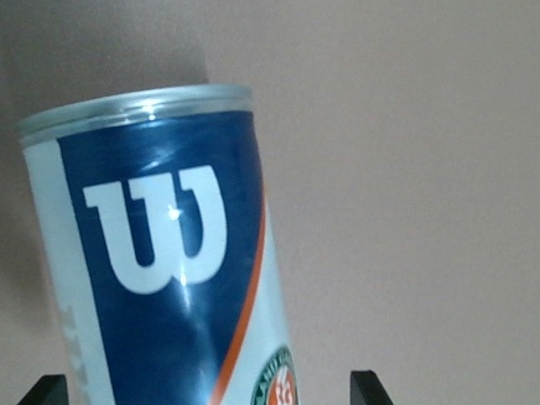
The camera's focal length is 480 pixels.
What's the distance from my viewpoint to the tennis can near <169, 316>? (Unit: inches) Leave out the unit.
Answer: 4.7
how far away is the tennis can near <169, 316> from the spot at pixel <261, 270>
(Unit: inches) Leave out the unit.
Answer: 1.1
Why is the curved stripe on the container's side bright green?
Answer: The curved stripe is actually orange, not green.
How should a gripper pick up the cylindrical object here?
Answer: Close the jaws gently around opposite sides of its round body, since the smooth surface could slip or dent.
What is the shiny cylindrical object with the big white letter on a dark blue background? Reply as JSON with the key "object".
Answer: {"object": "Wilson tennis ball can"}
